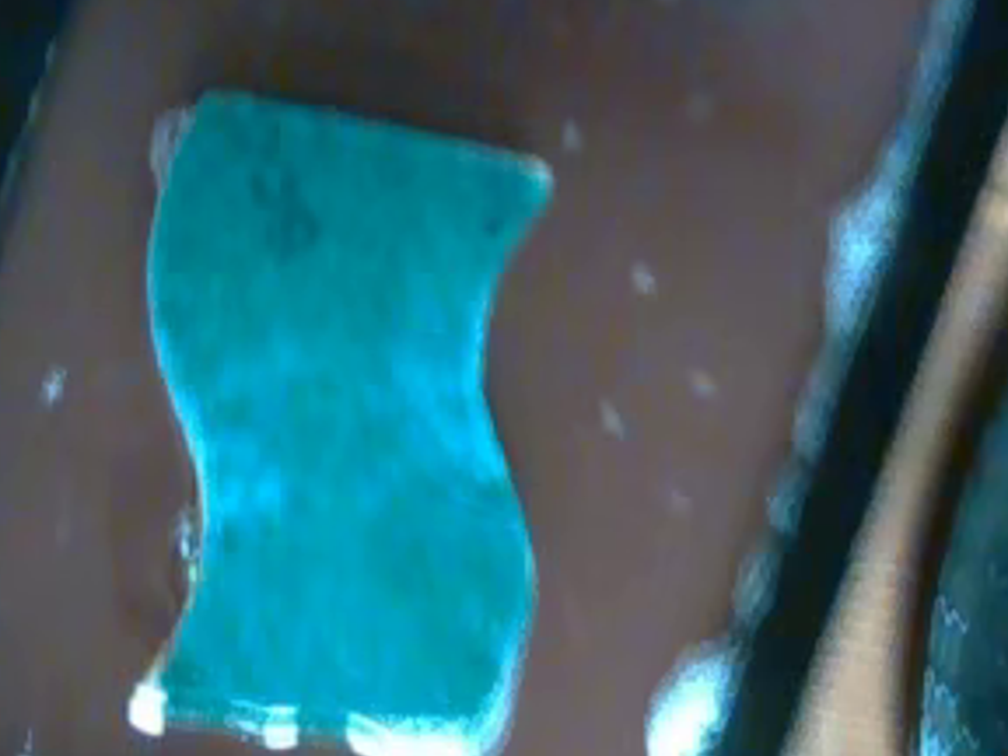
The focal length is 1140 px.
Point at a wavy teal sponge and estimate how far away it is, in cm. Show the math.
Location: (344, 222)
Endpoints: (330, 740), (354, 121)
Span in pixels = sqrt((354 - 330)^2 + (740 - 121)^2) = 619 px
Real span ≈ 12.0 cm
Depth = focal length * real span / span in pixels = 1140 * 12.0 / 619 = 22.1 cm
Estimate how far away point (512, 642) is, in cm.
23.1
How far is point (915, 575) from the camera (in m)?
0.276
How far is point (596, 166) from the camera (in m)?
0.243
